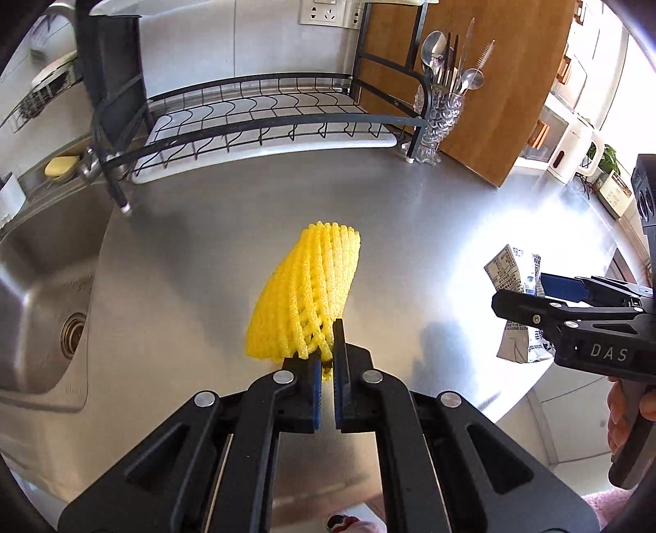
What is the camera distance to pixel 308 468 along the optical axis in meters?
0.124

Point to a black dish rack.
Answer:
[262, 119]

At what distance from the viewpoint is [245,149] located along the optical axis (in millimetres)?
259

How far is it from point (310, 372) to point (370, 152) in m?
0.342

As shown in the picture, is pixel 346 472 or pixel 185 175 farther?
pixel 185 175

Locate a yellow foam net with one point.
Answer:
[305, 295]

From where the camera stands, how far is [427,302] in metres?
0.209

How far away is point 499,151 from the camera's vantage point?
0.320 m

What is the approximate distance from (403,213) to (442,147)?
23.0 centimetres

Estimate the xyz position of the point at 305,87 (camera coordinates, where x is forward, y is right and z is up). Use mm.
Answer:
(408, -47, 348)

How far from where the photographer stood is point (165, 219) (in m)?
0.230

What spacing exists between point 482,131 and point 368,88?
21.4cm

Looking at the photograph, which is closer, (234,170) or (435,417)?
(435,417)

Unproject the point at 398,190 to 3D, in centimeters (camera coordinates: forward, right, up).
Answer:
(30.0, 8.7, 9.3)

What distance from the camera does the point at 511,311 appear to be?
124 millimetres

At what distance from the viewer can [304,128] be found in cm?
29.2

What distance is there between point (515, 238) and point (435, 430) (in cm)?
33.3

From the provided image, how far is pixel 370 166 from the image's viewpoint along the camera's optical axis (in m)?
0.326

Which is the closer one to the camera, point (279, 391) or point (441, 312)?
point (279, 391)

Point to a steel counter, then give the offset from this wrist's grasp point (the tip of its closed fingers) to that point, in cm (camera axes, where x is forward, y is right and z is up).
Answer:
[431,204], offset (16.4, 12.9, 11.0)
